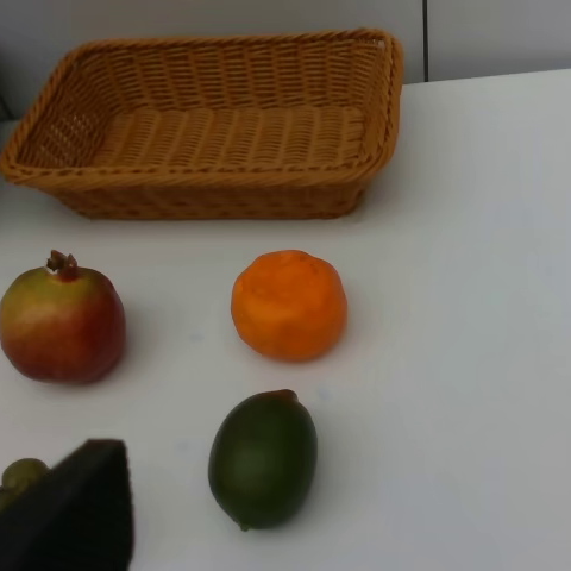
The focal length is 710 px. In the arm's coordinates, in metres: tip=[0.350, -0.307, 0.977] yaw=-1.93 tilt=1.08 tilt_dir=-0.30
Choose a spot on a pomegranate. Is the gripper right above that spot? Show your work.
Pomegranate: pixel (62, 324)
Spot straight below the gripper: below the image
Offset right in the image ≈ -0.187 m
Offset up in the image ≈ 0.203 m
Image right, in the arm's axes = (cos(yaw), sin(yaw)) = (cos(-1.93), sin(-1.93)) = (-0.352, -0.936)
Image up, in the arm's axes = (-sin(yaw), cos(yaw)) = (0.936, -0.352)
Move = offset right × image right + offset up × image up = -0.187 × (-0.352, -0.936) + 0.203 × (0.936, -0.352) = (0.256, 0.104) m
Goal = tip + move = (0.350, -0.307) + (0.256, 0.104) = (0.606, -0.203) m
Distance to move = √(0.256² + 0.104²) = 0.276 m
Lined up (within 0.02 m)? 0.276 ≥ 0.02, so no
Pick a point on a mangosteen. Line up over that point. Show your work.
Mangosteen: pixel (10, 482)
Spot straight below the gripper: below the image
Offset right in the image ≈ -0.191 m
Offset up in the image ≈ 0.105 m
Image right, in the arm's axes = (cos(yaw), sin(yaw)) = (cos(-1.93), sin(-1.93)) = (-0.352, -0.936)
Image up, in the arm's axes = (-sin(yaw), cos(yaw)) = (0.936, -0.352)
Move = offset right × image right + offset up × image up = -0.191 × (-0.352, -0.936) + 0.105 × (0.936, -0.352) = (0.166, 0.142) m
Goal = tip + move = (0.350, -0.307) + (0.166, 0.142) = (0.516, -0.165) m
Distance to move = √(0.166² + 0.142²) = 0.218 m
Lined up before the move (within 0.02 m)? 0.218 ≥ 0.02, so no
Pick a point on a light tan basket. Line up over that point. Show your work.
Light tan basket: pixel (196, 196)
Spot straight below the gripper: below the image
Offset right in the image ≈ -0.132 m
Offset up in the image ≈ 0.340 m
Image right, in the arm's axes = (cos(yaw), sin(yaw)) = (cos(-1.93), sin(-1.93)) = (-0.352, -0.936)
Image up, in the arm's axes = (-sin(yaw), cos(yaw)) = (0.936, -0.352)
Move = offset right × image right + offset up × image up = -0.132 × (-0.352, -0.936) + 0.340 × (0.936, -0.352) = (0.365, 0.004) m
Goal = tip + move = (0.350, -0.307) + (0.365, 0.004) = (0.715, -0.303) m
Distance to move = √(0.365² + 0.004²) = 0.365 m
Lined up before the move (within 0.02 m)? 0.365 ≥ 0.02, so no
